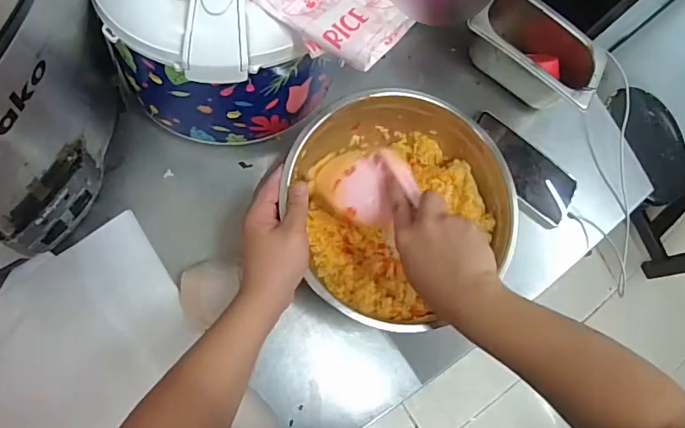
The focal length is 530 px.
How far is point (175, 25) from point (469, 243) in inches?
11.55

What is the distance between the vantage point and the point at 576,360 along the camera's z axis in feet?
1.134

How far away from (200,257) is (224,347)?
168mm

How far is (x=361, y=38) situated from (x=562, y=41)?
15.11 inches

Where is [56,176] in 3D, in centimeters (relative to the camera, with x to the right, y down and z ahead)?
(-24.2, -3.5, 40.6)

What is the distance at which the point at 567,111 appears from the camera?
692mm

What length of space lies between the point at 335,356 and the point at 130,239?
0.833 feet

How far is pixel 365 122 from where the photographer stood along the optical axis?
56.8 centimetres

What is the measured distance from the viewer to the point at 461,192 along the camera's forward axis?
0.555 m

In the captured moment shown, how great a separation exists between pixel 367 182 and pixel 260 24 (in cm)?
19.9

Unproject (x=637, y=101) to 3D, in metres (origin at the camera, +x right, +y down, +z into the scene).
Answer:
(0.712, -0.279, 1.121)

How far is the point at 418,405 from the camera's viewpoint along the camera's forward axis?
4.340ft

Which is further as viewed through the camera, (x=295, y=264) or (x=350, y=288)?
(x=350, y=288)

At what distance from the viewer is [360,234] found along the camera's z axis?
572mm

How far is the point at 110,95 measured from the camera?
496 millimetres

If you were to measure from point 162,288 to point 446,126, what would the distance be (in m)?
0.344

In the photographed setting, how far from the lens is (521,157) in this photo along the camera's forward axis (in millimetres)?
648

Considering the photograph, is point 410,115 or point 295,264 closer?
point 295,264

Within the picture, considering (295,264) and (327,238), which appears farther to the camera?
(327,238)

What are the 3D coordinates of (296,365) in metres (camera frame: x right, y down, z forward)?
(-0.048, 0.161, 0.549)

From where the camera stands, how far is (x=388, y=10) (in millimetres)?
376
